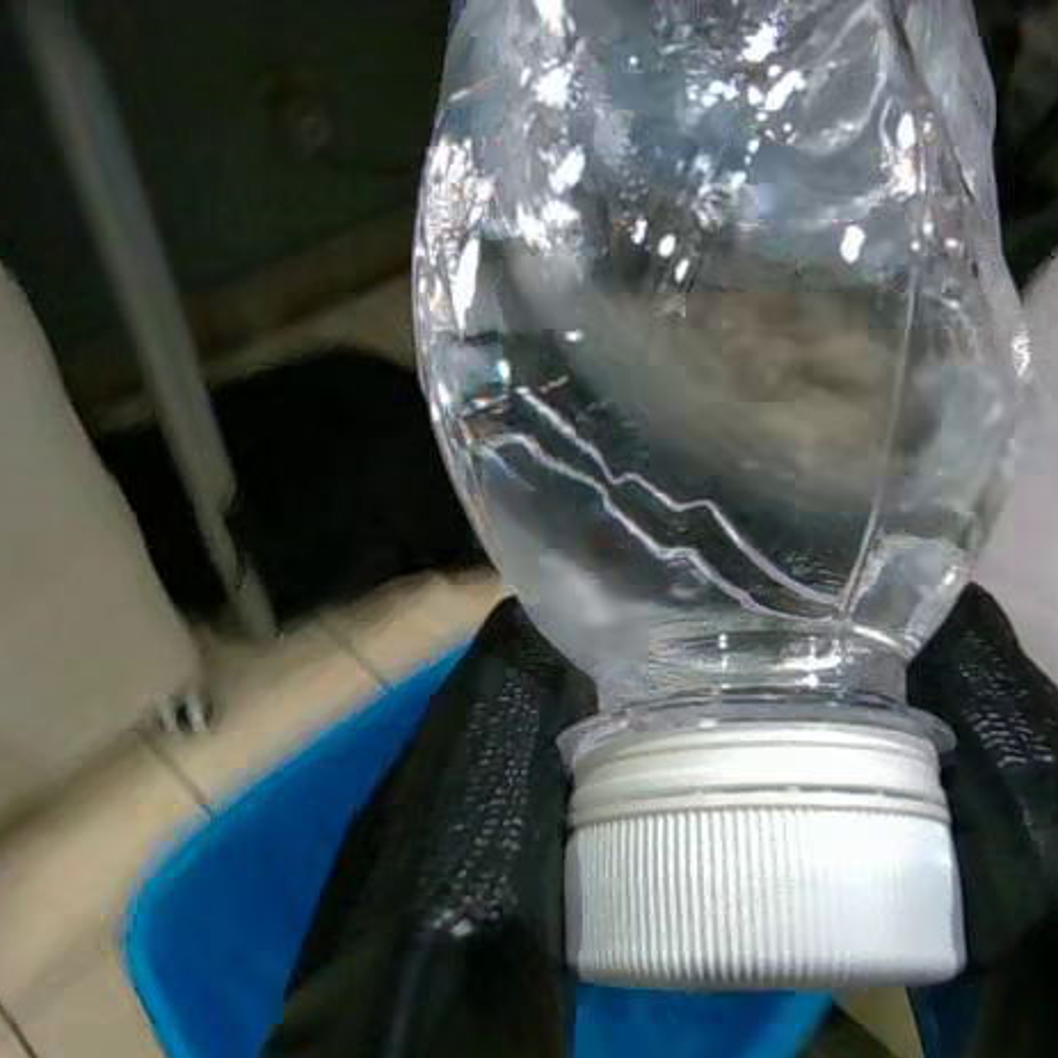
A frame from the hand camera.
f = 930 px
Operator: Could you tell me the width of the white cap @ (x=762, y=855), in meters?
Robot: Probably around 0.017 m.
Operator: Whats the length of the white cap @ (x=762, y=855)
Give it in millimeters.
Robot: I'd put the white cap @ (x=762, y=855) at 26 mm.
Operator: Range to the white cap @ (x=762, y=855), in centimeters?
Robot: Maybe 6.0 cm.
